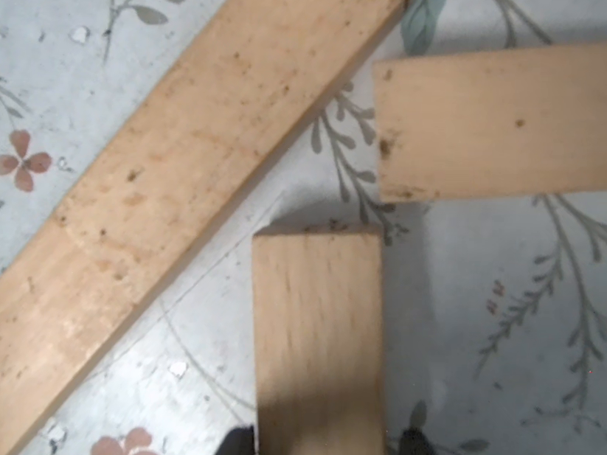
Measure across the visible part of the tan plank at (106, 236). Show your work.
Real span ~ 2.5 cm
Edges: (63, 200), (164, 285)
Span in the image = sqrt((164 - 63)**2 + (285 - 200)**2) = 132 px
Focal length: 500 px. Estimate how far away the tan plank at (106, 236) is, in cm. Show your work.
Depth = focal length * real span / span in the image = 500 * 2.5 / 132 = 9.5 cm
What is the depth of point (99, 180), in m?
0.096
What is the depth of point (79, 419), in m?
0.114
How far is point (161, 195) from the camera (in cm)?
9.5
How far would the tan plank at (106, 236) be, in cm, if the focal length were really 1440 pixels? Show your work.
Depth = focal length * real span / span in the image = 1440 * 2.5 / 132 = 27.3 cm
